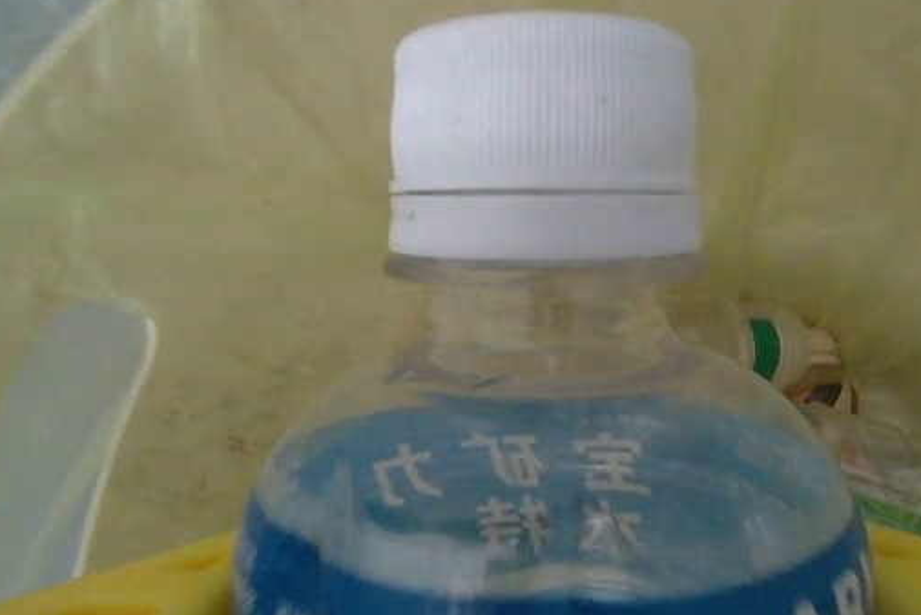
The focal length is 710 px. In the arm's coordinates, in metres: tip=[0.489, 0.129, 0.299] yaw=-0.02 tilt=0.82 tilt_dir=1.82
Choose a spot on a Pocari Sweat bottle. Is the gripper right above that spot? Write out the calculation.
Pocari Sweat bottle: pixel (557, 511)
Spot straight below the gripper: (544, 553)
Error right in the picture ≈ 0.012 m
Error up in the picture ≈ 0.004 m
Picture right, in the arm's axes = (cos(yaw), sin(yaw)) = (cos(-0.02), sin(-0.02)) = (1.000, -0.020)
Picture up, in the arm's axes = (-sin(yaw), cos(yaw)) = (0.020, 1.000)
Move = error right × picture right + error up × picture up = 0.012 × (1.000, -0.020) + 0.004 × (0.020, 1.000) = (0.012, 0.004) m
Target = tip + move = (0.489, 0.129) + (0.012, 0.004) = (0.501, 0.133) m
Length of the move = √(0.012² + 0.004²) = 0.013 m
Lined up (within 0.02 m)? 0.013 < 0.02, so yes
